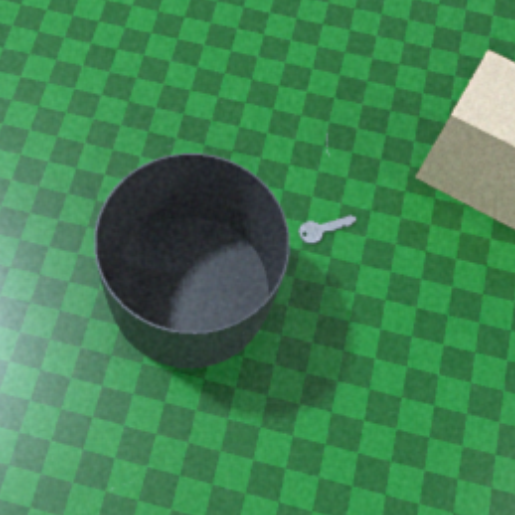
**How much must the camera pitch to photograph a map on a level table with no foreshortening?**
22 degrees.

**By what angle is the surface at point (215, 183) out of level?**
89 degrees.

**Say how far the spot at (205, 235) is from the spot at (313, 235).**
8.6 cm.

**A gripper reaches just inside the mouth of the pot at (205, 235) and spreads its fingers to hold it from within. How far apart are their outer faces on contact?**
12.9 cm.

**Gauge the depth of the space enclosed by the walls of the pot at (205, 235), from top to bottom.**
9.9 cm.

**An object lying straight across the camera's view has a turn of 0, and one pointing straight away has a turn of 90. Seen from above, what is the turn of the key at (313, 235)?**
29 degrees.

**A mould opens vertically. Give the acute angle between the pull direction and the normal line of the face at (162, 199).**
88 degrees.

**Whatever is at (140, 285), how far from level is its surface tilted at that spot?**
0 degrees.

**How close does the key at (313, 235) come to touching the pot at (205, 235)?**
3.7 cm.

